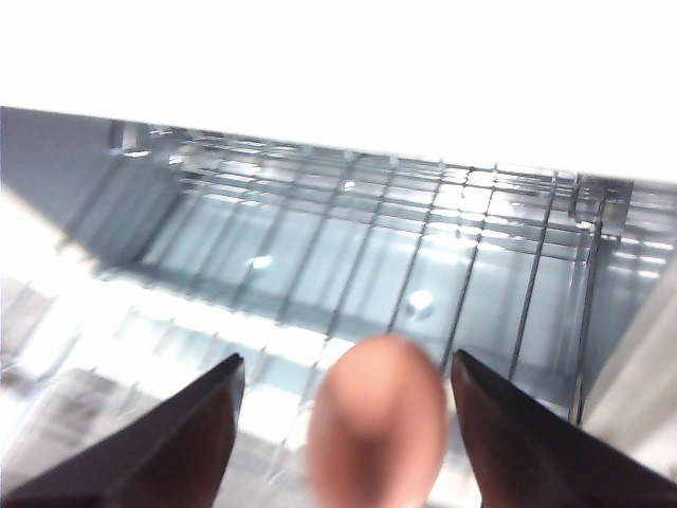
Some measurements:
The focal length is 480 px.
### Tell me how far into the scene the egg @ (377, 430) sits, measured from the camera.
126 millimetres

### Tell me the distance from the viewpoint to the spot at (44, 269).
256 millimetres

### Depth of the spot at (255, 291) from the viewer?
284 millimetres

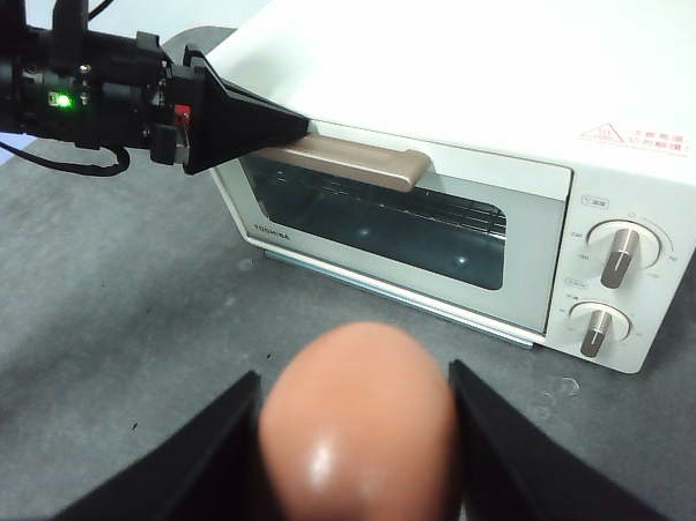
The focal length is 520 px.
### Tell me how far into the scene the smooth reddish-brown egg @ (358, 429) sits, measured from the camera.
91 millimetres

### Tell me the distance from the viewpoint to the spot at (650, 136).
265 millimetres

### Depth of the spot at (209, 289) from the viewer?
524 millimetres

